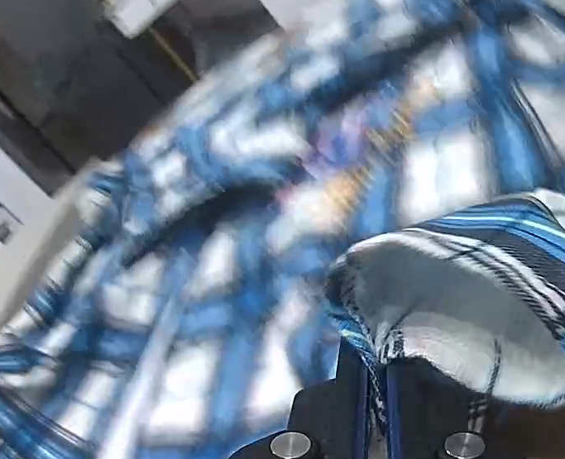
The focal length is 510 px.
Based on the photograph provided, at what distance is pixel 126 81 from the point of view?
215.6cm

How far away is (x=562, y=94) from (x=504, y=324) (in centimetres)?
15.8

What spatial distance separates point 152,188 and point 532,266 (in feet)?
1.317

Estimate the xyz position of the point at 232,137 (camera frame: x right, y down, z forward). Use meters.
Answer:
(-0.042, -0.075, 0.416)

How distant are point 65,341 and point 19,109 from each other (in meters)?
2.530

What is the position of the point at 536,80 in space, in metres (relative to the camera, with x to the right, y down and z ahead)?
(0.131, -0.078, 0.234)

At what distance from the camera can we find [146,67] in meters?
2.132

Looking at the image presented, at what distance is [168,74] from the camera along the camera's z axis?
2.186 m

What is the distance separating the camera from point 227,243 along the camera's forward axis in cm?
34.0

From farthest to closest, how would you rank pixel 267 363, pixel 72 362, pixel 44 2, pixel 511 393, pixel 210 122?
pixel 44 2
pixel 210 122
pixel 72 362
pixel 267 363
pixel 511 393

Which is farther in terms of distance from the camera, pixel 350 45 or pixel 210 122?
pixel 210 122

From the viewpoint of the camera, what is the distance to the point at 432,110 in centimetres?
28.0

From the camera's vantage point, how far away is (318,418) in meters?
0.091

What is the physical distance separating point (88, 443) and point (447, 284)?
0.272 m

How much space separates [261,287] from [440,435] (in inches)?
7.80

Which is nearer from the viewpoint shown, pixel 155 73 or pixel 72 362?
pixel 72 362

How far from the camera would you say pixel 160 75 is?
2.172 meters

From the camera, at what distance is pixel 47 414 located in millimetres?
341

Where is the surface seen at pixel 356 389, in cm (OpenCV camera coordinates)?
(1.4, 3.2, 9.9)

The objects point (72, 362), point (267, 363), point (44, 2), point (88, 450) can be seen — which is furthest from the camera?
point (44, 2)

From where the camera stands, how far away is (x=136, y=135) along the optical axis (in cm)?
236.7

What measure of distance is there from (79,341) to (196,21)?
2097 millimetres
